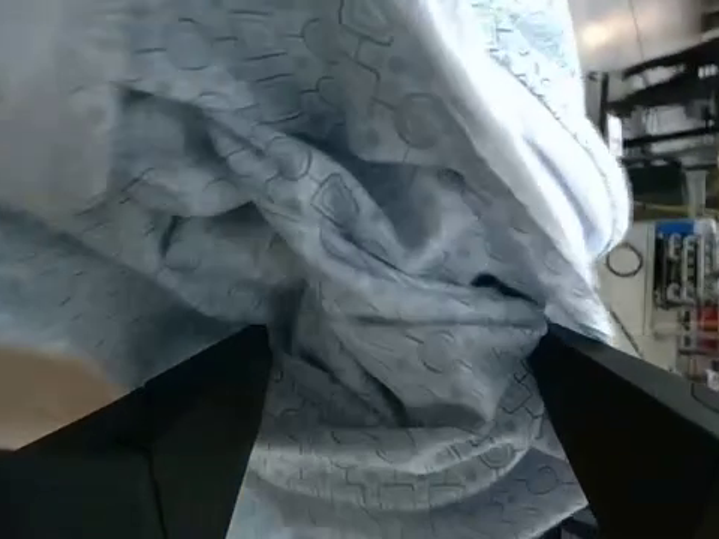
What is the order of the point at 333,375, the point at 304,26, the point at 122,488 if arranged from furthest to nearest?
the point at 333,375
the point at 304,26
the point at 122,488

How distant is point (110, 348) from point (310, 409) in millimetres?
50

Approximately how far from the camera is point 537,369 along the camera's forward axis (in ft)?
0.345

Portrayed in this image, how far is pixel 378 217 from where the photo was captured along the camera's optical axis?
0.306 feet

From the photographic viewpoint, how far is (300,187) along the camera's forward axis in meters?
0.090

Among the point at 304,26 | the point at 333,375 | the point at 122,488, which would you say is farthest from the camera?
the point at 333,375

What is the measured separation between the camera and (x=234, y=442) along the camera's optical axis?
8.5 centimetres

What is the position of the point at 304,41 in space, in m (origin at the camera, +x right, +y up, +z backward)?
(-0.010, 0.041, -0.088)

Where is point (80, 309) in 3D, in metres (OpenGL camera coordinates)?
(-0.064, -0.009, -0.112)

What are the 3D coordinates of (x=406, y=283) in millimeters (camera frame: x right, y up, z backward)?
(9, -3, -93)

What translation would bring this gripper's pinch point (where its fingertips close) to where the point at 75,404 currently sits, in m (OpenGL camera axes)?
(-0.088, -0.018, -0.021)

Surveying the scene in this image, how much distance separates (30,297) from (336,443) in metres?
0.076

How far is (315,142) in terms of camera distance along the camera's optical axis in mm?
95

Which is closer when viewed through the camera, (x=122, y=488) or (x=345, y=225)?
(x=122, y=488)

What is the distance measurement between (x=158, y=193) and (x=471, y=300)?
66mm

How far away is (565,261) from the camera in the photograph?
0.093 m

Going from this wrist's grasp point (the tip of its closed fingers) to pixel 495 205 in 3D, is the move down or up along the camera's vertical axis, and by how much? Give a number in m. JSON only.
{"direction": "up", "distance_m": 0.030}

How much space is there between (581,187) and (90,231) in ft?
0.339

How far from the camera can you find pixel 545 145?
9.3 centimetres

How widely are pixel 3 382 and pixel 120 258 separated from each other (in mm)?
48

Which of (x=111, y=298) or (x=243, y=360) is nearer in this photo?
(x=243, y=360)

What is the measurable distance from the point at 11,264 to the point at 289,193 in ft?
0.220

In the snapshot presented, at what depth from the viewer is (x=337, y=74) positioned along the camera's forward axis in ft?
0.290

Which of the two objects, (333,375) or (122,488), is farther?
(333,375)

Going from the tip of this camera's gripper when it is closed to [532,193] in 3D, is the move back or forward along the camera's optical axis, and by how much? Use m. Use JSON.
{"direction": "back", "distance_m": 0.020}

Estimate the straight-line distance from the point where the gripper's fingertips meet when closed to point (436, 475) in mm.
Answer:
29

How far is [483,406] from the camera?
0.101m
